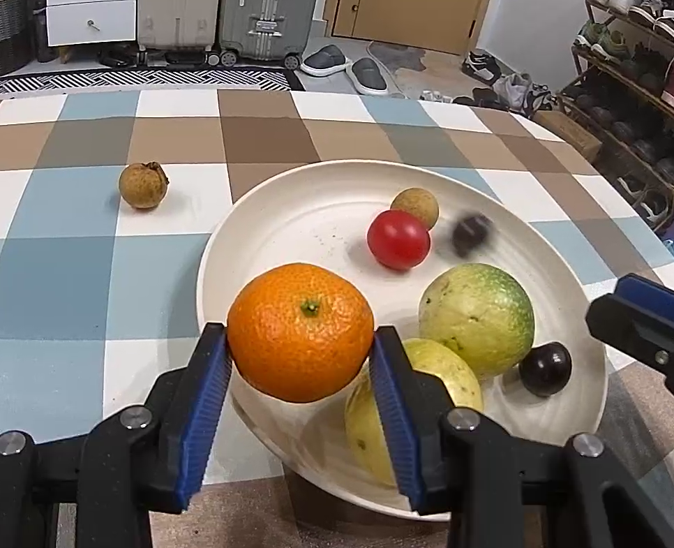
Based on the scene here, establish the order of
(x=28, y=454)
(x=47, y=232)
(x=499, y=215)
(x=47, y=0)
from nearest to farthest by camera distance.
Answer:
1. (x=28, y=454)
2. (x=47, y=232)
3. (x=499, y=215)
4. (x=47, y=0)

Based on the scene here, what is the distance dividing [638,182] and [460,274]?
151.4cm

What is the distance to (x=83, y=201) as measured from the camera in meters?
0.212

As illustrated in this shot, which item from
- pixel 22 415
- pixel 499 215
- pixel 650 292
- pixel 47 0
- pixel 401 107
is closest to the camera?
pixel 22 415

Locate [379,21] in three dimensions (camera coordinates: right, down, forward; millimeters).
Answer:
(240, -1273, 1919)

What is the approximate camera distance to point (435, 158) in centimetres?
32.6

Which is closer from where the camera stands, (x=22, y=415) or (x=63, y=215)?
(x=22, y=415)

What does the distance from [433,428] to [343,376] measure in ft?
0.115

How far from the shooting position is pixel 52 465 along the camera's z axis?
65 mm

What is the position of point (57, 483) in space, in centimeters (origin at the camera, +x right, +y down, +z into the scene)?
(-5.1, 4.2, 6.2)

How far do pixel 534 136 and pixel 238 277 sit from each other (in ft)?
1.228

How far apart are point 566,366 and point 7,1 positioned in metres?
1.727

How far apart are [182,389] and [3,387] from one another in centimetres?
11.1

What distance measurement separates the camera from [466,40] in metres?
2.125

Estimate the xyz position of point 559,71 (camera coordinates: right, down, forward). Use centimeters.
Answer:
(108.1, -91.5, 167.7)

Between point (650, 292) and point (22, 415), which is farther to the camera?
point (650, 292)

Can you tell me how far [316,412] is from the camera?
163 millimetres

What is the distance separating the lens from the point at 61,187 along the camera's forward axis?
21.5 cm

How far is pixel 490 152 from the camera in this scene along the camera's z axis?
0.358 m

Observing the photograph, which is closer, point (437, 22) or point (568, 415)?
point (568, 415)

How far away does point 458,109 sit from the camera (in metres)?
0.411

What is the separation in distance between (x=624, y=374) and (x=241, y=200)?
241mm

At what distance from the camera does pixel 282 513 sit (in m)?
0.136
